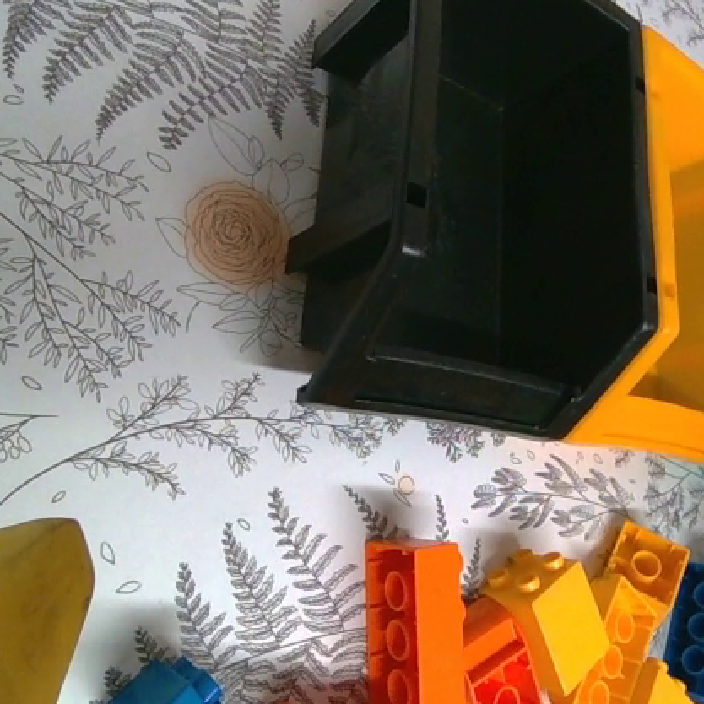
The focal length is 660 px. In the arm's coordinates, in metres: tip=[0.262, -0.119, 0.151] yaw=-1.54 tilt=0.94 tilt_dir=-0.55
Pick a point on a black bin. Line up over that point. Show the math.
Black bin: pixel (476, 260)
Where the gripper would land: (140, 521)
Gap right in the image ≈ 0.138 m
Gap up in the image ≈ 0.112 m
Image right, in the arm's axes = (cos(yaw), sin(yaw)) = (cos(-1.54), sin(-1.54)) = (0.031, -1.000)
Image up, in the arm's axes = (-sin(yaw), cos(yaw)) = (1.000, 0.031)
Move = gap right × image right + gap up × image up = 0.138 × (0.031, -1.000) + 0.112 × (1.000, 0.031) = (0.116, -0.135) m
Target = tip + move = (0.262, -0.119) + (0.116, -0.135) = (0.378, -0.254) m
Distance to move = √(0.116² + (-0.135)²) = 0.178 m
Lined up before the move (within 0.02 m)? 0.178 ≥ 0.02, so no
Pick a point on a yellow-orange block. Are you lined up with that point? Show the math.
Yellow-orange block: pixel (544, 590)
Where the gripper would land: (140, 521)
Gap right in the image ≈ 0.144 m
Gap up in the image ≈ -0.027 m
Image right, in the arm's axes = (cos(yaw), sin(yaw)) = (cos(-1.54), sin(-1.54)) = (0.031, -1.000)
Image up, in the arm's axes = (-sin(yaw), cos(yaw)) = (1.000, 0.031)
Move = gap right × image right + gap up × image up = 0.144 × (0.031, -1.000) + (-0.027) × (1.000, 0.031) = (-0.023, -0.145) m
Target = tip + move = (0.262, -0.119) + (-0.023, -0.145) = (0.239, -0.264) m
Distance to move = √((-0.023)² + (-0.145)²) = 0.147 m
Lined up (within 0.02 m)? 0.147 ≥ 0.02, so no
